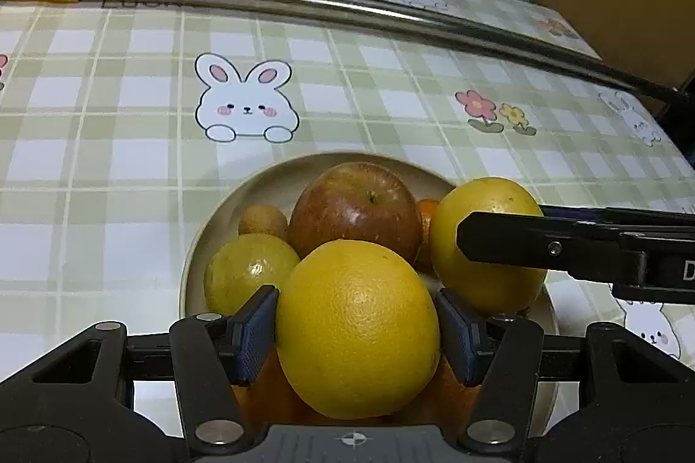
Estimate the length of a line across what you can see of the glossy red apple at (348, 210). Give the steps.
True size ≈ 5.6 cm
Endpoints: (294, 207), (419, 215)
Size in pixels = √((419 - 294)² + (215 - 207)²) = 125 px
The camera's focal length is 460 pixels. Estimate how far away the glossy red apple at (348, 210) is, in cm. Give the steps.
Distance = focal length · true size / size in pixels = 460 · 5.6 / 125 = 20.6 cm
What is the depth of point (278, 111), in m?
0.306
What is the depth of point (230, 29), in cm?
35.2
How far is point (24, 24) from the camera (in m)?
0.279
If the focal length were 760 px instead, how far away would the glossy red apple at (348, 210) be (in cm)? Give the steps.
Distance = focal length · true size / size in pixels = 760 · 5.6 / 125 = 34.0 cm
